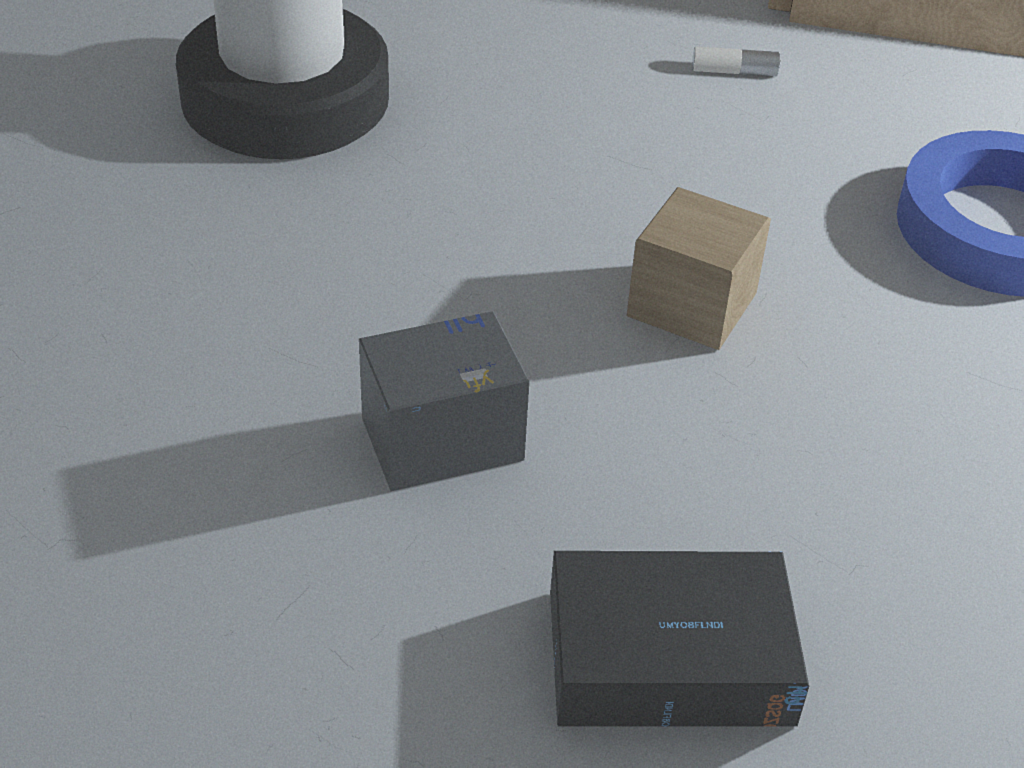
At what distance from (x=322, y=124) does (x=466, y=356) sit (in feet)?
0.740

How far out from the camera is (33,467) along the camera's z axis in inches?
25.99

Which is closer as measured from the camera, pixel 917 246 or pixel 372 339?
pixel 372 339

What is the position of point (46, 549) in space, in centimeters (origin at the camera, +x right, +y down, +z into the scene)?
(-19.1, 6.8, 62.8)

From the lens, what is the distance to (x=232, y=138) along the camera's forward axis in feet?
2.689

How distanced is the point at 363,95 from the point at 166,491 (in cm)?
27.2

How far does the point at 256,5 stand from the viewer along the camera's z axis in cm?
78.8

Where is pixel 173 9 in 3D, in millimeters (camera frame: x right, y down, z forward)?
(-207, -229, 936)

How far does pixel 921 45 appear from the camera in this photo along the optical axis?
0.938 meters

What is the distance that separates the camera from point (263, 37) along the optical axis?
0.800 m

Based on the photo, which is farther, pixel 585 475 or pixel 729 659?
pixel 585 475

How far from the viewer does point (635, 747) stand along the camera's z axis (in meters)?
0.571

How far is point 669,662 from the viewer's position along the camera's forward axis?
565 millimetres

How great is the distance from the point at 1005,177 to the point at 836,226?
0.344 feet

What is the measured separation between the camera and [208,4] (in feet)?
3.088

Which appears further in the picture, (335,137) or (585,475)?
(335,137)

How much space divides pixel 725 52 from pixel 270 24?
0.271m

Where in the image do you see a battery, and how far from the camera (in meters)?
[736,61], 0.897 meters
